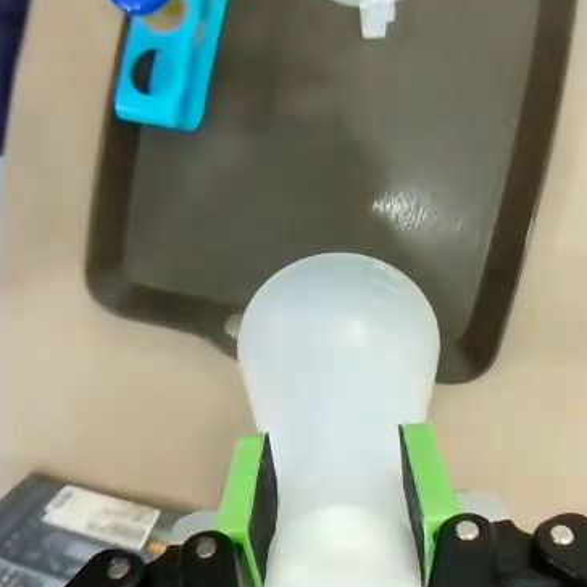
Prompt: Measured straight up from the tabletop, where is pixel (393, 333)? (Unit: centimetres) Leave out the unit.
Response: 20.7

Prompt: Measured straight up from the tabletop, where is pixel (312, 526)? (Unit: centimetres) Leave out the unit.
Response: 28.8

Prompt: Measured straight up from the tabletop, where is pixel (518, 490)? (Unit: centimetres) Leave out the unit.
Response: 0.0

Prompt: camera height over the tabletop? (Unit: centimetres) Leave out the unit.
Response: 39.6

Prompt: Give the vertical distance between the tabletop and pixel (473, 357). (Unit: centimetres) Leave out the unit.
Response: 2.2

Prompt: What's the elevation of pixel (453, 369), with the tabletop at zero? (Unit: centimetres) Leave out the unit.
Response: 2.3

